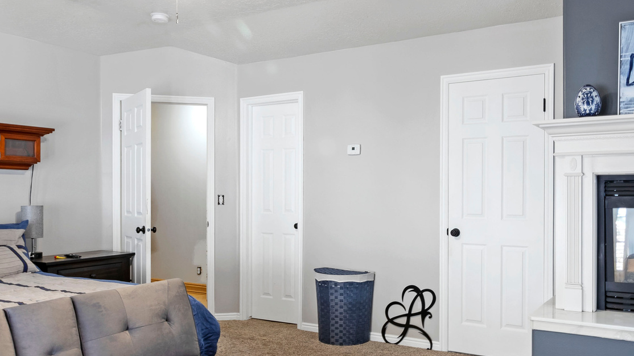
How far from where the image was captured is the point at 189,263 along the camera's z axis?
22.1 feet

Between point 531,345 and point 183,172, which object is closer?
point 531,345

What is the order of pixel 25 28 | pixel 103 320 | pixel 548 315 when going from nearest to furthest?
pixel 103 320
pixel 548 315
pixel 25 28

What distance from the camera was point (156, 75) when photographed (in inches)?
207

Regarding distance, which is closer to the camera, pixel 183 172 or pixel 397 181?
pixel 397 181

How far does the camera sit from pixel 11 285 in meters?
3.45

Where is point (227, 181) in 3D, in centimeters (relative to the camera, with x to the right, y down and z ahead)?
(-80, 4, 534)

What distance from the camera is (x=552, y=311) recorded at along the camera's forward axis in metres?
3.11

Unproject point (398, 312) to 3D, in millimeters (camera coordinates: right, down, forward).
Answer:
(642, 1053, 4489)

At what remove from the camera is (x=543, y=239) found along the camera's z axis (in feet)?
12.6

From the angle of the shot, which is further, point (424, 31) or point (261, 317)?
point (261, 317)

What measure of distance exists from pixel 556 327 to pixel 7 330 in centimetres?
252

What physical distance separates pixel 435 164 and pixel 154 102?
8.98 feet

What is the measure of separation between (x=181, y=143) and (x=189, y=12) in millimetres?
2657

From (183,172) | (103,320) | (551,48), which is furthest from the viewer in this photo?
(183,172)

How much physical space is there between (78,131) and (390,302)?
3.03m

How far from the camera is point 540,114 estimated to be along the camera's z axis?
153 inches

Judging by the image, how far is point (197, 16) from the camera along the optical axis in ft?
14.3

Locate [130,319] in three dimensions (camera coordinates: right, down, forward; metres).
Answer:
(-0.80, 0.61, 2.56)

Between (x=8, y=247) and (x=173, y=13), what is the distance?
77.3 inches

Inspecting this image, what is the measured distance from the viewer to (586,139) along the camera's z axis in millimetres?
3099

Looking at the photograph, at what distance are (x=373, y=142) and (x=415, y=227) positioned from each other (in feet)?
2.52

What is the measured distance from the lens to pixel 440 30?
4237mm
